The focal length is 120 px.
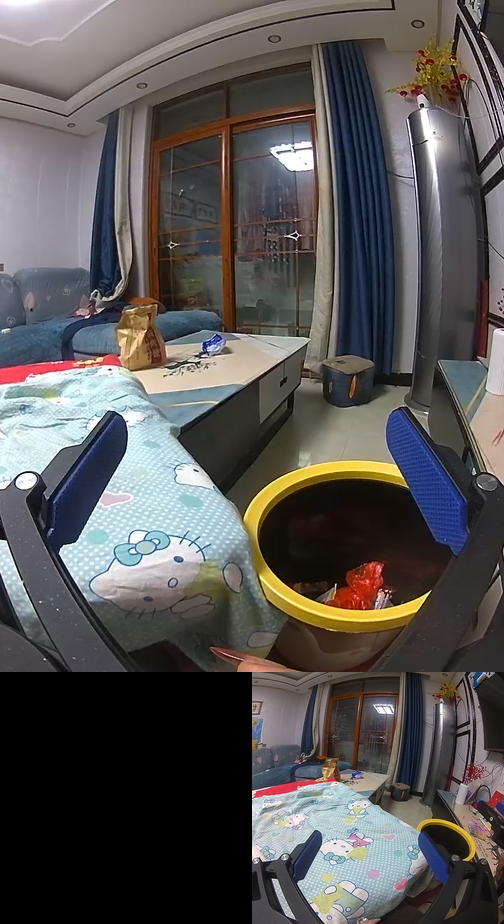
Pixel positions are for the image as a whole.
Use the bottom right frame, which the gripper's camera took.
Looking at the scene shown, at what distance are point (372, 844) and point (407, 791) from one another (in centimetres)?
175.6

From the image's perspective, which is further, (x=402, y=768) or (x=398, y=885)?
(x=402, y=768)

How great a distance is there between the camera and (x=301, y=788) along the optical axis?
50.5 cm

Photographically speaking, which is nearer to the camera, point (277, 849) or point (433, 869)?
point (433, 869)

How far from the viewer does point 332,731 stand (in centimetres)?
237.9

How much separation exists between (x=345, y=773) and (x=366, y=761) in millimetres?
1126

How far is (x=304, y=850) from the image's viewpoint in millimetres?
70

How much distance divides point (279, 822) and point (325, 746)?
2763 millimetres

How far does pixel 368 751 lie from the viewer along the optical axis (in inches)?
96.93

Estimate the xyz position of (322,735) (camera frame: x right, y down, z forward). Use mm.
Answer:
(-1284, -1488, 2318)

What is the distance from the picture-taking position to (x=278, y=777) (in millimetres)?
1445

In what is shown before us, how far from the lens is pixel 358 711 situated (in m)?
2.055

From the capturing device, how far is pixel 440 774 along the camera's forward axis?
167.5 centimetres

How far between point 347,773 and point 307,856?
5.179 feet

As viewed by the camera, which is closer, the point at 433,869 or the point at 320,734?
the point at 433,869

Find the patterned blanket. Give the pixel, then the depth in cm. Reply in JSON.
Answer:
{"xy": [317, 819], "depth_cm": 30.7}

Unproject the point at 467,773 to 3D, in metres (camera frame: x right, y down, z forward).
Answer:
(0.898, -0.248, 0.919)

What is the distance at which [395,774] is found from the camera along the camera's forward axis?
213.8cm
